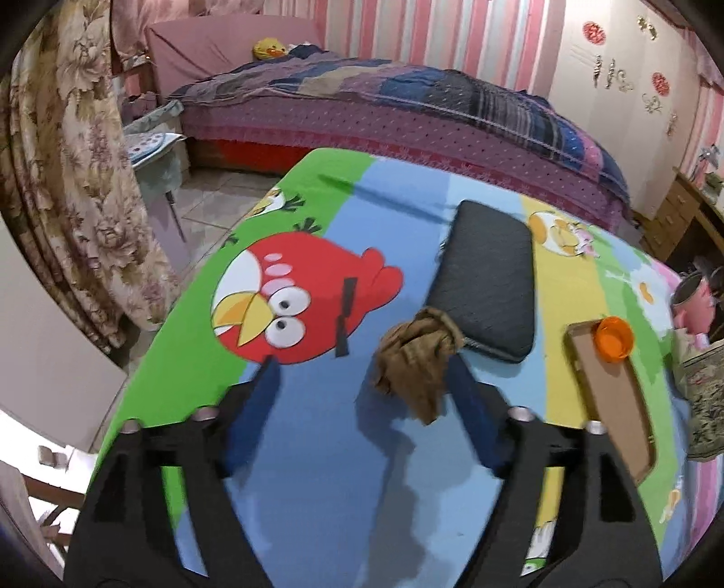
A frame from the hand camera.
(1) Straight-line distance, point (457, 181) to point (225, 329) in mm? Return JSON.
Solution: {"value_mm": 290}
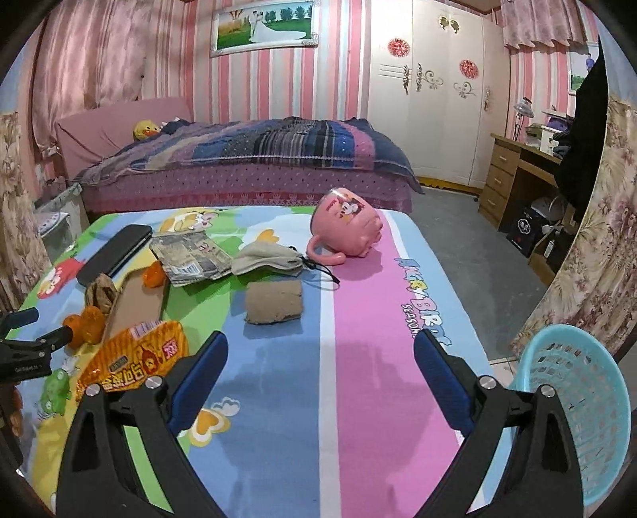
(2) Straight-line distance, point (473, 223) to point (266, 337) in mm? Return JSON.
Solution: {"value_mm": 1913}
